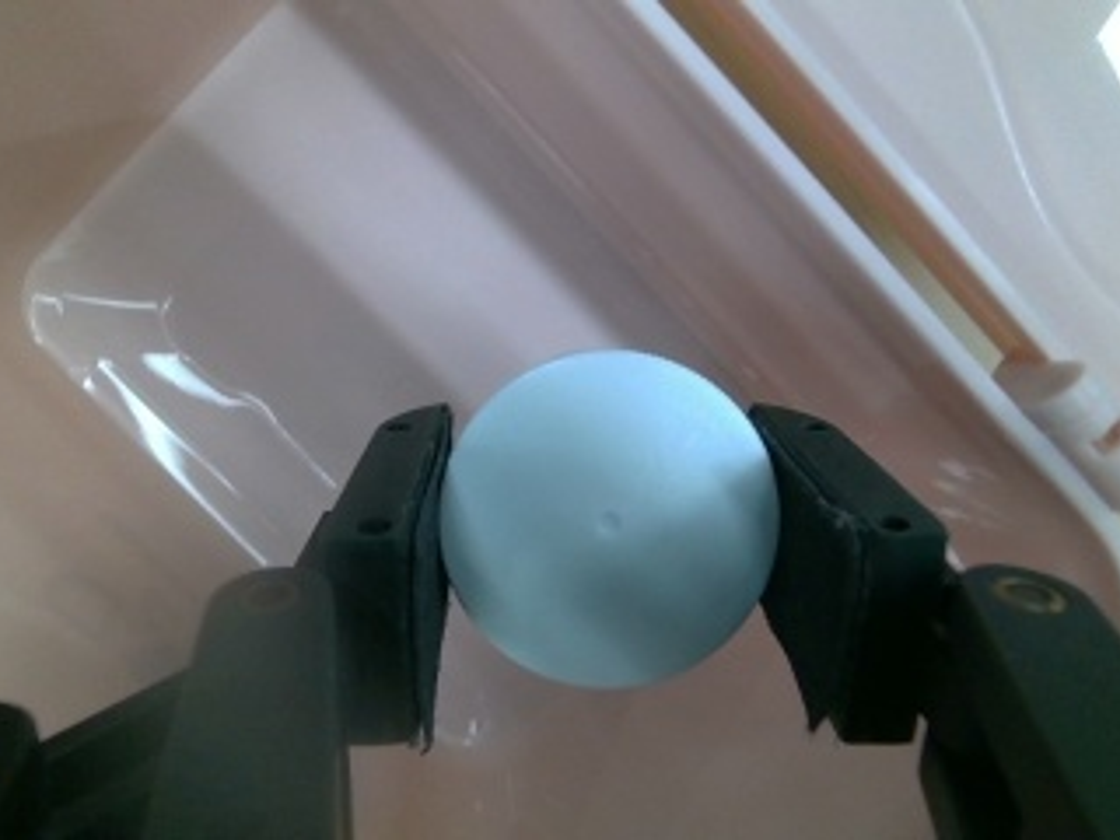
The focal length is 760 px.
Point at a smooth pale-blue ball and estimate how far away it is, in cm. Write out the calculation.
Position in the image: (610, 498)
Endpoints: (490, 637), (728, 400)
Span in pixels = √((728 − 490)² + (637 − 400)²) = 336 px
True span ≈ 3.9 cm
Distance = focal length × true span ÷ span in pixels = 760 × 3.9 ÷ 336 = 8.8 cm
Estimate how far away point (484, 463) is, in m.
0.09
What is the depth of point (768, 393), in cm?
22.4
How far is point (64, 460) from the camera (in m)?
0.20
